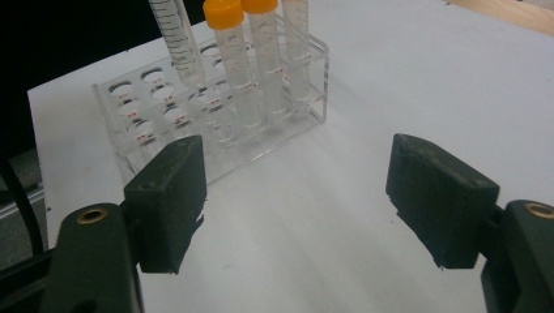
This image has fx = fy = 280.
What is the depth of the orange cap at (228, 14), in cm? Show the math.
Real size: about 1.9 cm
Edges: (205, 14), (242, 14)
Size in pixels = 242 - 205 = 37 px
Distance = focal length * real size / size in pixels = 280 * 1.9 / 37 = 14.4 cm
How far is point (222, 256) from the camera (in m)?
0.188
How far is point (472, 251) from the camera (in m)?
0.075
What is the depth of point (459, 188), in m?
0.071
